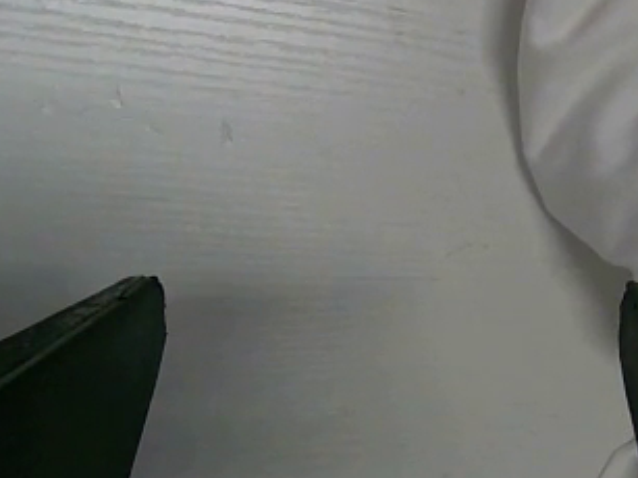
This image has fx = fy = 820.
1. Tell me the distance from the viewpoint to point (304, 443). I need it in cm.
That's 27.2 centimetres.
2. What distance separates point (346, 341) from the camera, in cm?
It's 27.0 centimetres away.
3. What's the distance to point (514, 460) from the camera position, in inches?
Estimated at 11.8 inches.
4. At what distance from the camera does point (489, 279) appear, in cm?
Depth: 28.2 centimetres.
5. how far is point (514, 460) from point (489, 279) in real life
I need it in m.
It comes to 0.071 metres.
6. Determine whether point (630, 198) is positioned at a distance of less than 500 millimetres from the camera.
Yes.
